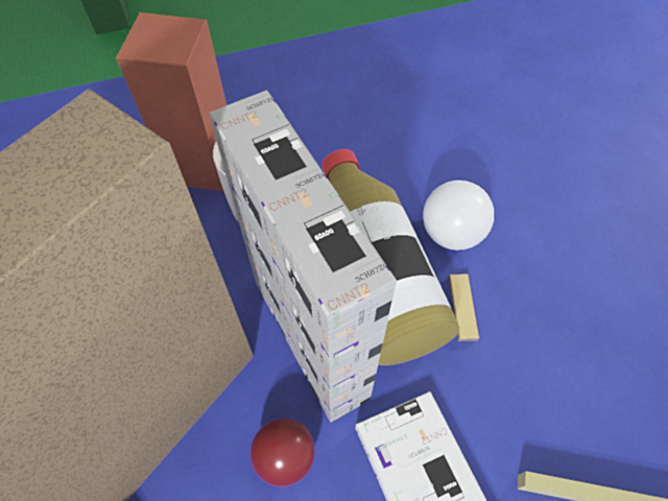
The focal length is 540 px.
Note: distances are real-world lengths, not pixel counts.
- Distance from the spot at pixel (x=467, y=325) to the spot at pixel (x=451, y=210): 0.090 meters
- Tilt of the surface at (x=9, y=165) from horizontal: 0 degrees
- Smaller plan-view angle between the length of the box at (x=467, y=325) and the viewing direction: 2 degrees
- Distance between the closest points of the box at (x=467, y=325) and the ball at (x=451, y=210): 0.020 meters
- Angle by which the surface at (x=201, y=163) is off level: 90 degrees
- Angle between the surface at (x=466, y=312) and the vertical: 90 degrees
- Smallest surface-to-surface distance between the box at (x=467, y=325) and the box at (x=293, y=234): 0.083 meters
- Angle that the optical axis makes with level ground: 60 degrees
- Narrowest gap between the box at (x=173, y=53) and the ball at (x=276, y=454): 0.216 meters
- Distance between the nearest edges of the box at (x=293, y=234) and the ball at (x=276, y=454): 0.018 meters
